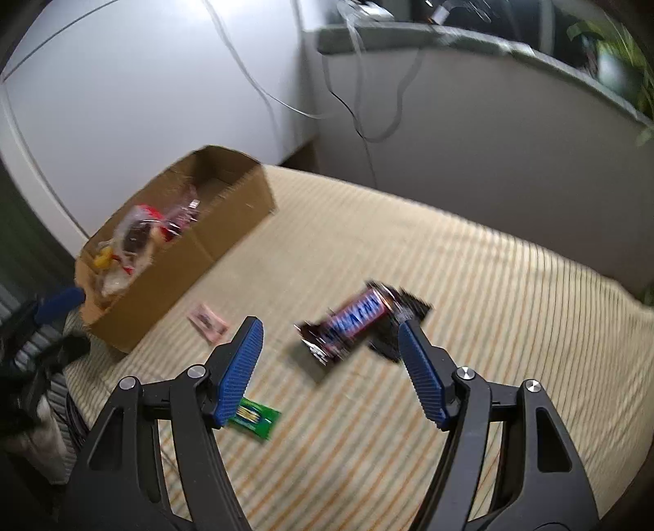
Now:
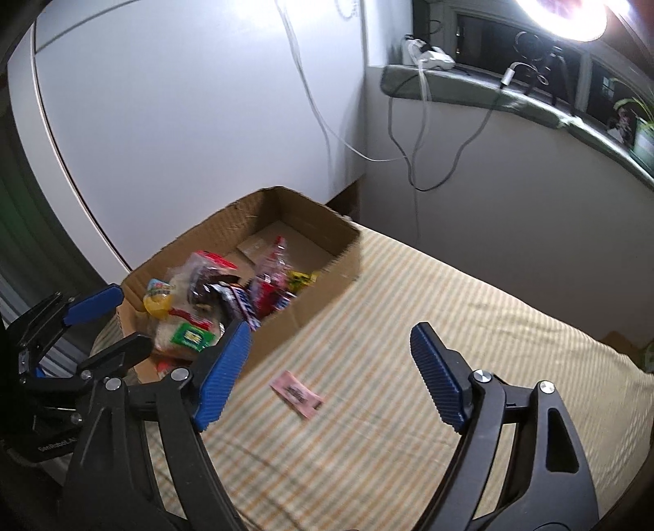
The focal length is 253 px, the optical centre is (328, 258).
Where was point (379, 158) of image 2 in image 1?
[323, 114]
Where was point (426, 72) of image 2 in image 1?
[357, 26]
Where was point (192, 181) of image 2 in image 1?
[138, 157]
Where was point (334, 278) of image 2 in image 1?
[238, 207]
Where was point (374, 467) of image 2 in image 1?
[274, 397]
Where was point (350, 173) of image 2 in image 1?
[300, 134]
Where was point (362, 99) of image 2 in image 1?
[302, 63]
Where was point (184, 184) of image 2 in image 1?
[131, 161]
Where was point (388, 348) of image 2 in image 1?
[293, 270]
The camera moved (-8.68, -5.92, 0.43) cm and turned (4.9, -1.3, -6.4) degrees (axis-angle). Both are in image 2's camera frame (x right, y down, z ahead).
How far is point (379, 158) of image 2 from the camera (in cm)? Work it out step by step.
In image 1: (323, 114)
Lens distortion: too large to triangulate
Depth by eye ≈ 62.8 cm
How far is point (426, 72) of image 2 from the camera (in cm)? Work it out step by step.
In image 1: (357, 26)
Lens distortion: too large to triangulate
Depth by eye ≈ 40.2 cm
